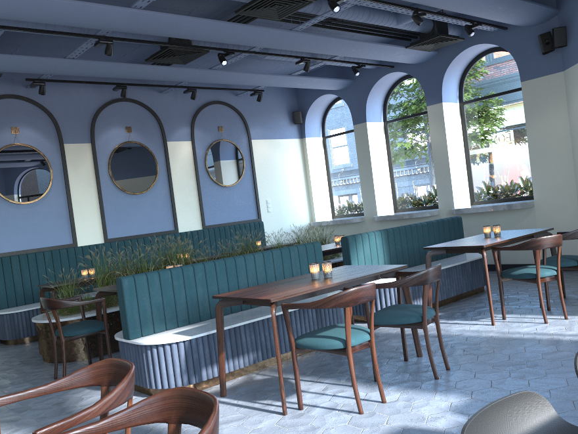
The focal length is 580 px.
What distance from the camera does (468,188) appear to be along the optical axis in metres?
9.56

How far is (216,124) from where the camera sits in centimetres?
1040

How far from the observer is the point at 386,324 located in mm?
4149

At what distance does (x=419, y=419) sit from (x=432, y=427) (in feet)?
0.47

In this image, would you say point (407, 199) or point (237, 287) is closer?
point (237, 287)

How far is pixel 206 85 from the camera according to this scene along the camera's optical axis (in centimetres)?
1032

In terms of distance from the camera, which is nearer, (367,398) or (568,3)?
(367,398)

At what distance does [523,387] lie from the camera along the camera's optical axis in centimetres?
372

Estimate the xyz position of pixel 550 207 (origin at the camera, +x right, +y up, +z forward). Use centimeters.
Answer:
(363, 13, 811)

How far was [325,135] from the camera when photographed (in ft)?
39.1

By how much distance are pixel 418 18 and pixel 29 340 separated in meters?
6.35

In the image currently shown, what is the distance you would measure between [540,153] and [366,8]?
3150mm

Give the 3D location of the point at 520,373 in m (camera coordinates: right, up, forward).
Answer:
(1.59, -1.08, 4.00)

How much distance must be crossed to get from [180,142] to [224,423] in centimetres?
682

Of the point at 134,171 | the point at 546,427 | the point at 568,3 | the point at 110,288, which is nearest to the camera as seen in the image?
the point at 546,427

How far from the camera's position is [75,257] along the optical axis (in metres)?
8.51

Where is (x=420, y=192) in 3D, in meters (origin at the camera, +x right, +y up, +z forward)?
(2.32, 0.43, 10.31)

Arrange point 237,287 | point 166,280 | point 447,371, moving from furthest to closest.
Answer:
1. point 237,287
2. point 166,280
3. point 447,371

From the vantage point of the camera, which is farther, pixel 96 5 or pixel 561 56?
pixel 561 56

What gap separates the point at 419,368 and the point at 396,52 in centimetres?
560

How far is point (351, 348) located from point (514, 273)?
254cm

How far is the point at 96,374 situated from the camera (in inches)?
96.5

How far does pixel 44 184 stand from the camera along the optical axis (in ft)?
27.4
